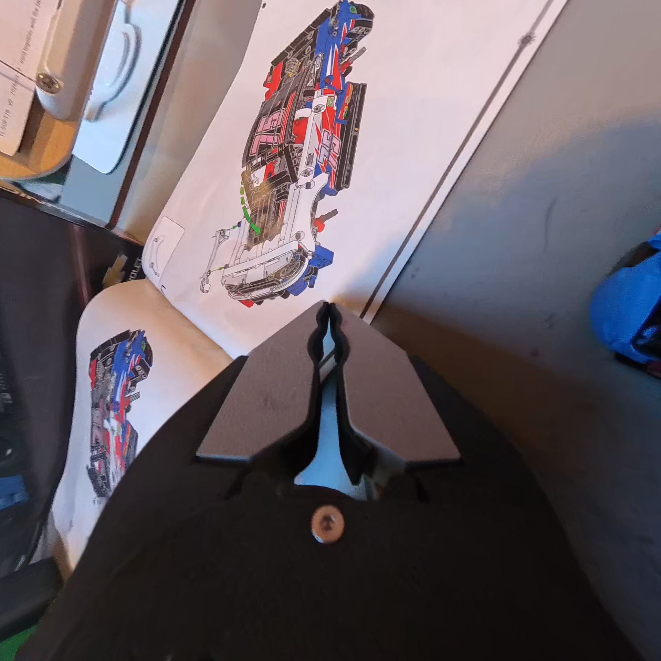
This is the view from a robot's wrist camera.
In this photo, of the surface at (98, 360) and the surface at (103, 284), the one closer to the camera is the surface at (98, 360).
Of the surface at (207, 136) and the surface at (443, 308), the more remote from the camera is the surface at (207, 136).
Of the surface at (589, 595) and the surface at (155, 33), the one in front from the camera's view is the surface at (589, 595).
